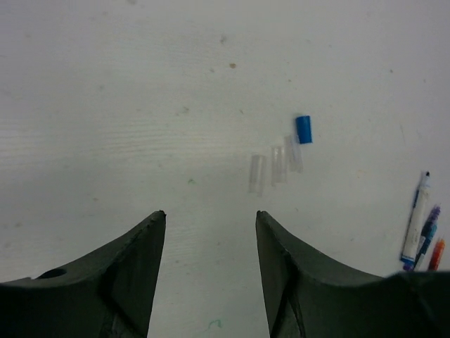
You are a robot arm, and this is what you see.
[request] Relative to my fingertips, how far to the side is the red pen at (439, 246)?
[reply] Right by 34.0 cm.
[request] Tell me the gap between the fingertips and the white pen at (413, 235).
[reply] 36.9 cm.
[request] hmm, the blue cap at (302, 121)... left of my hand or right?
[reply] Right.
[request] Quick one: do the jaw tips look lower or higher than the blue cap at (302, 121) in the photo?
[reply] Lower.
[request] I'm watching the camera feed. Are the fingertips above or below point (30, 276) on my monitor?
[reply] Above.
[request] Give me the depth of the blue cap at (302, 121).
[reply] 30.5 cm.
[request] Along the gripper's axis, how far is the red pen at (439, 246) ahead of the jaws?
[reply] 11.3 cm.
